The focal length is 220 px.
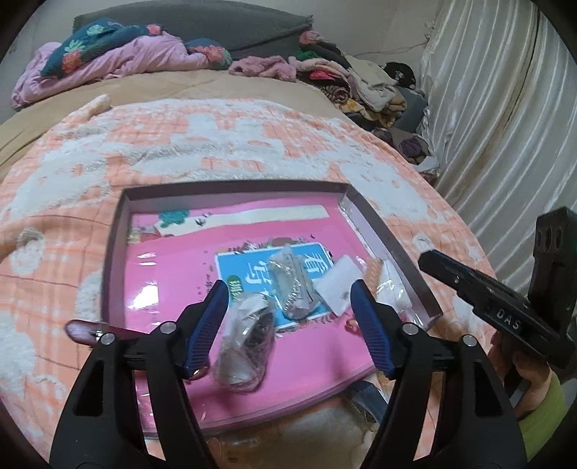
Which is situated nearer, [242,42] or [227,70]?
[227,70]

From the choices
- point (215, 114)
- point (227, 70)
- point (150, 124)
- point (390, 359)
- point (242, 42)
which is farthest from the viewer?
point (242, 42)

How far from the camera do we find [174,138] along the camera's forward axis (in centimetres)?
34.7

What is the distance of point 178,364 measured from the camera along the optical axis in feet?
0.187

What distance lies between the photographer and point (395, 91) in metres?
1.396

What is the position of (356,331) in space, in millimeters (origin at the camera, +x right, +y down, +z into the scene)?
(67, 99, 193)

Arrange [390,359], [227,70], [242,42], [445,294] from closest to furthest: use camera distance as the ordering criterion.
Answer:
1. [390,359]
2. [445,294]
3. [227,70]
4. [242,42]

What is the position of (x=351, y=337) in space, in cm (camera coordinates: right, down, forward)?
(6.0, 10.2, 18.7)

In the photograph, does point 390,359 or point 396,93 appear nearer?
point 390,359

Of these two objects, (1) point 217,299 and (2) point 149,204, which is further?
(2) point 149,204

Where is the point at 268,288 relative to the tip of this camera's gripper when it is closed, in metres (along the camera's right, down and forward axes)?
(-0.018, 0.019, 0.069)

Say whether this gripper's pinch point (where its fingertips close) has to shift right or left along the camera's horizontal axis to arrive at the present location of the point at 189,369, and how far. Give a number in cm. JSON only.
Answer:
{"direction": "left", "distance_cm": 3.3}

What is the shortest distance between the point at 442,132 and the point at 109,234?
1.988 meters

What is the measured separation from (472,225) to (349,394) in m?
1.584

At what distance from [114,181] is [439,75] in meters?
2.091

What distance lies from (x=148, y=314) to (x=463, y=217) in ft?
5.590

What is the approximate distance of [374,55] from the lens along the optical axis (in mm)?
1553

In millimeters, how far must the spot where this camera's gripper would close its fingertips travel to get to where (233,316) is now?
50

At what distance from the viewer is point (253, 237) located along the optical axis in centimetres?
23.7

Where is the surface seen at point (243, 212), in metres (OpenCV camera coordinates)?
(-0.052, -0.021, 0.259)

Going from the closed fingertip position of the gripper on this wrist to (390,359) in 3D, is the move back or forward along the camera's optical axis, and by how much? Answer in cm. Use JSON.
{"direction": "back", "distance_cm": 6.8}

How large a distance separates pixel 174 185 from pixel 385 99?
66.32 inches

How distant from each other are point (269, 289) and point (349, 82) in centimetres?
166.9

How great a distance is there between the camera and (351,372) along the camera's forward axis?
16.3 cm

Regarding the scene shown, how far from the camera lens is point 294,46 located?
1405mm

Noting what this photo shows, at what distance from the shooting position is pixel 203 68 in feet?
3.217

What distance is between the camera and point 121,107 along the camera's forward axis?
41.6 cm
